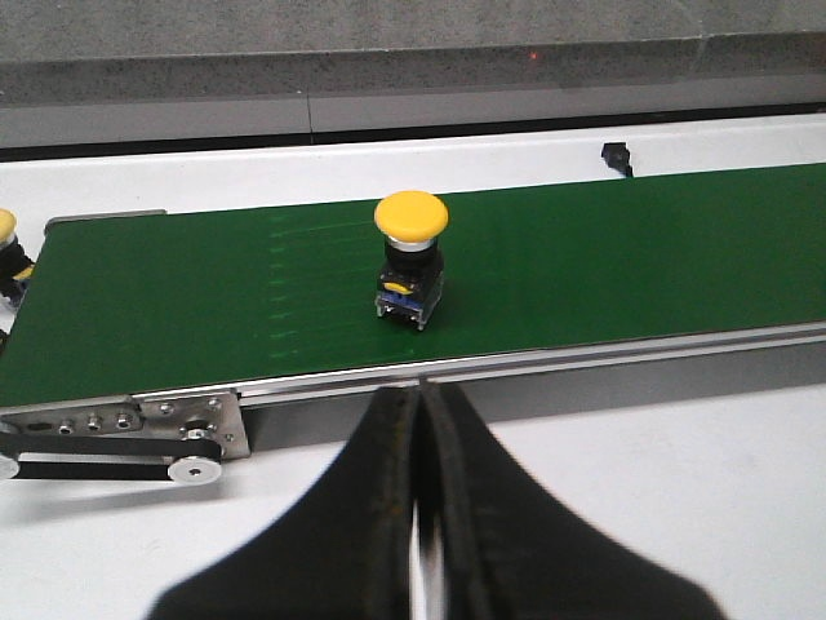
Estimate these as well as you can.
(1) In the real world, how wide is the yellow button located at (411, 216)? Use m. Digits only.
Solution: 0.037
